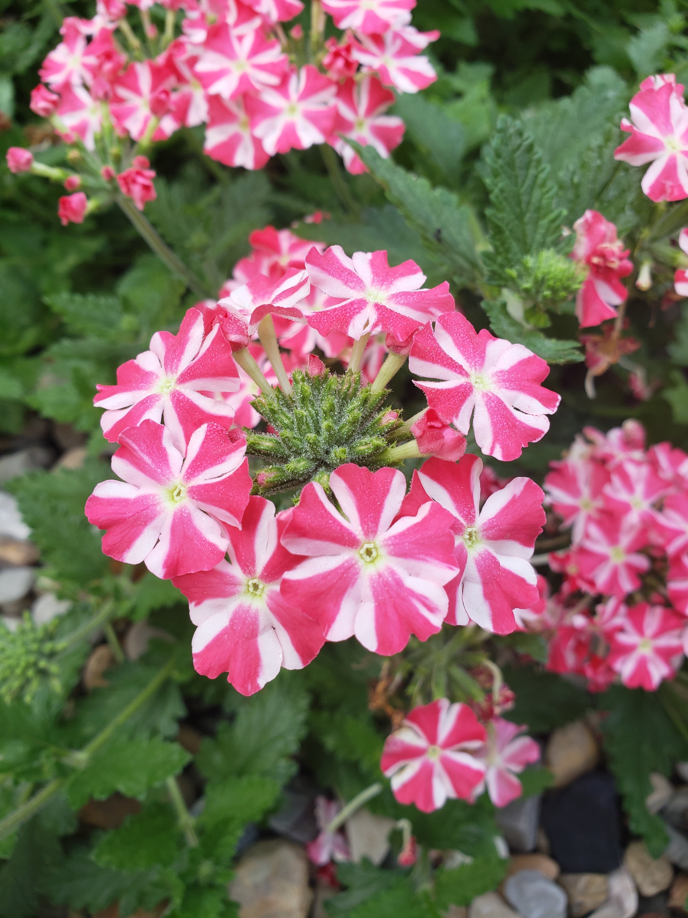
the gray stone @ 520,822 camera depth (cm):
19.4
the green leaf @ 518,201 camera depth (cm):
14.3
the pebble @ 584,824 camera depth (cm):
19.4
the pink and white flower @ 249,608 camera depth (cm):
11.2
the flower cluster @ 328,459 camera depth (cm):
12.0
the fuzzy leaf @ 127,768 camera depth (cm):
15.6
